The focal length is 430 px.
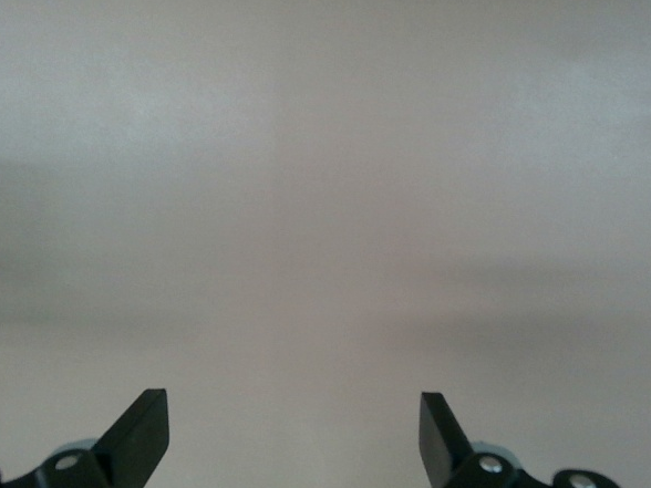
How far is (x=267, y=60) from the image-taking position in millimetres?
519

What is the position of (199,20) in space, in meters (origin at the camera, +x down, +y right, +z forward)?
(-0.268, -0.151, 0.513)

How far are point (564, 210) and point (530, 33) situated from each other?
22.1cm

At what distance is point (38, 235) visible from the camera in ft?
1.84

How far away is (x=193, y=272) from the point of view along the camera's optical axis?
0.57 m

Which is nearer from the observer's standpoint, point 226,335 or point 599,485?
point 599,485

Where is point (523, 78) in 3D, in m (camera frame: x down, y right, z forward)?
(-0.202, 0.241, 0.518)

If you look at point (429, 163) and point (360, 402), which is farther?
point (360, 402)

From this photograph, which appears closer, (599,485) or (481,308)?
(599,485)

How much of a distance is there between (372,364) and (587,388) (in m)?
0.30

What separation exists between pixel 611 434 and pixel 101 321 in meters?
0.73

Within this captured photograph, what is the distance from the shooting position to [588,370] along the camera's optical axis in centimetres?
58.1

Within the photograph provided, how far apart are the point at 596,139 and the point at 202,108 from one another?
492 mm

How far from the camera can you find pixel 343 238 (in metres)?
0.56

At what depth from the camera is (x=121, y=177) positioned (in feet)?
1.79

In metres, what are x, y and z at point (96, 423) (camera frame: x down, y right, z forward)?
(0.256, -0.326, 0.606)

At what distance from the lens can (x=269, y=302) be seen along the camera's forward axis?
0.57 m

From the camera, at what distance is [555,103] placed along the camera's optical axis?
1.713ft

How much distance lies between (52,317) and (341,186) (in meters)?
0.43

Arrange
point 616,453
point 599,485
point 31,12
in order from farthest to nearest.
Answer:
point 616,453
point 31,12
point 599,485

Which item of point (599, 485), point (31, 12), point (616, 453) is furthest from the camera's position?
point (616, 453)

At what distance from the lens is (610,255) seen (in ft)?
1.81

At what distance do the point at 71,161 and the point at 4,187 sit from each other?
0.316 ft
